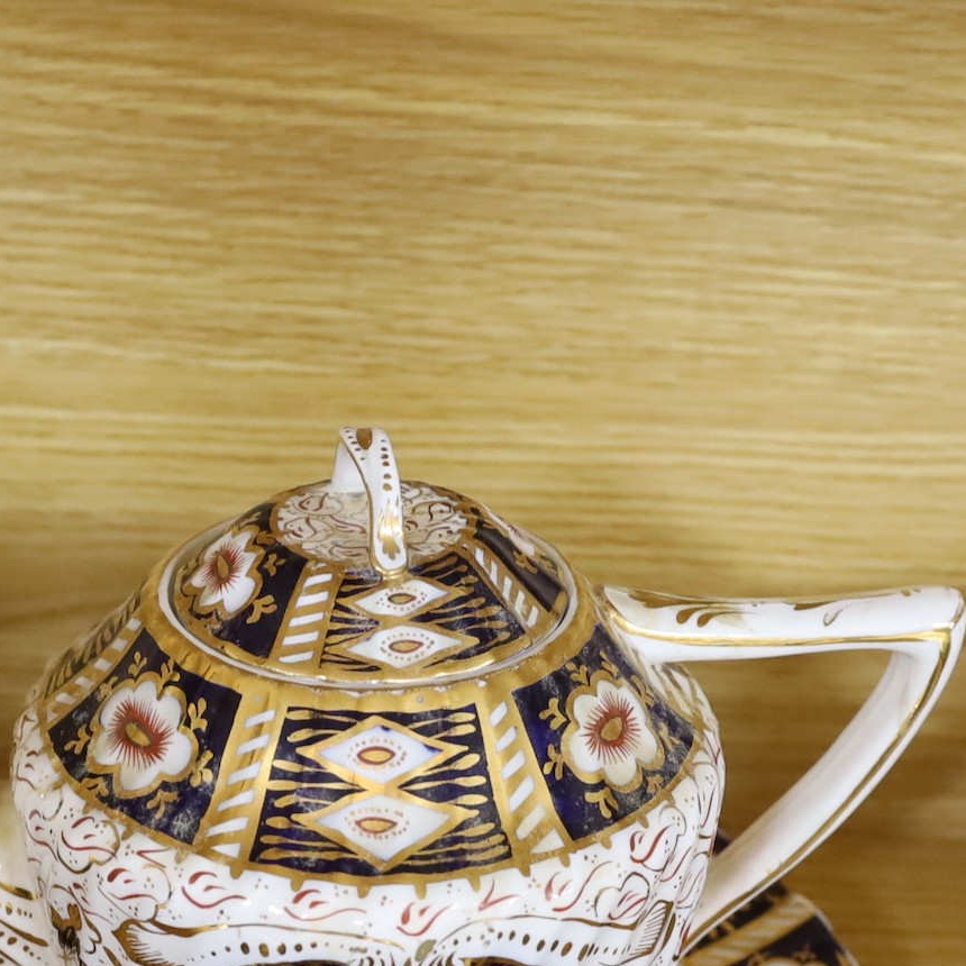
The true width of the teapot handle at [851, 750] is 7.4 cm.
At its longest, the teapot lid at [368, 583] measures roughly 7.4 cm.
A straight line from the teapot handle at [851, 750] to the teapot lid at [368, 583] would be 11.6 cm long.
